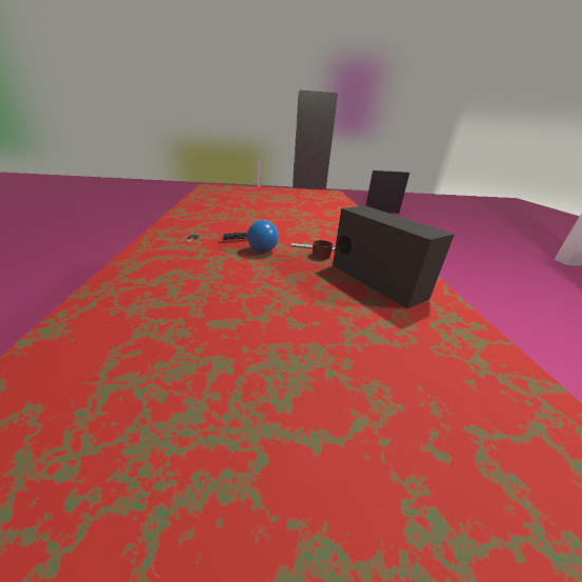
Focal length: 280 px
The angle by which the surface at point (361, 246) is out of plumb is 0 deg.
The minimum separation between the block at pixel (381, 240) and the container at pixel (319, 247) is 27 millimeters.
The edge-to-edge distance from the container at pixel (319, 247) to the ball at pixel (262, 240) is 73 millimeters.
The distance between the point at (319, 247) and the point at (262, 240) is 116 millimeters.
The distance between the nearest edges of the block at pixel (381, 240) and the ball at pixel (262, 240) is 120 millimeters.
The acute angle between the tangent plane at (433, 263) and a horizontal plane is 90 deg.
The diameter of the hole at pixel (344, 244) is 36 millimeters.
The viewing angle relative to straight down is 60 deg.
